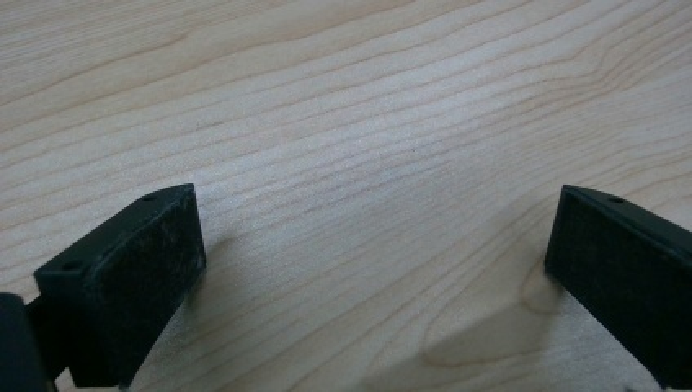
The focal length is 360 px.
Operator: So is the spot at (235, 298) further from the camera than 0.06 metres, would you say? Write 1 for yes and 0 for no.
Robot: 1
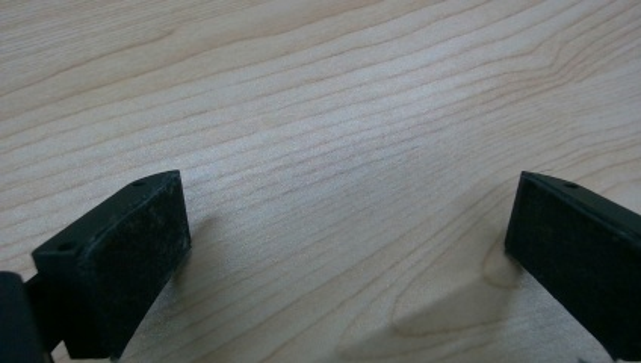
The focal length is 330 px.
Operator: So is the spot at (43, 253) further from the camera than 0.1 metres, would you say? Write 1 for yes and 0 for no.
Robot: 0
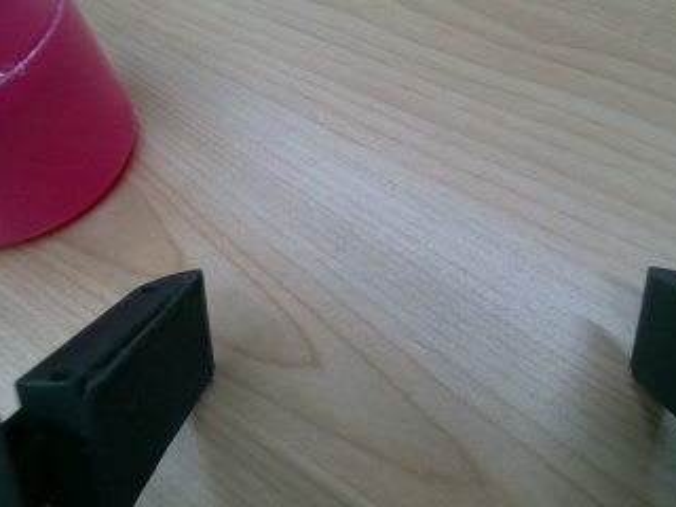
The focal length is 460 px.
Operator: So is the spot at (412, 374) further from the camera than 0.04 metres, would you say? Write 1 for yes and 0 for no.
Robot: 1
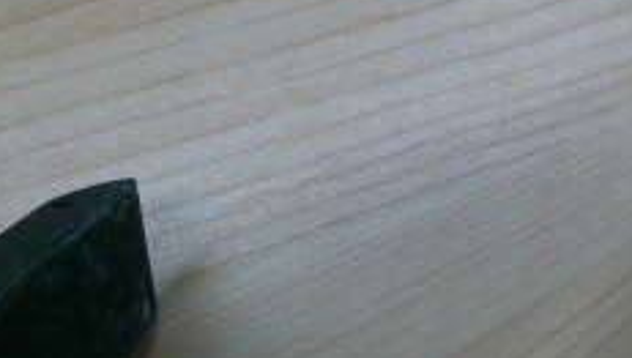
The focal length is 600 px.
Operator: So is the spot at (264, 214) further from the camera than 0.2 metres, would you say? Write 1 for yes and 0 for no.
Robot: 0
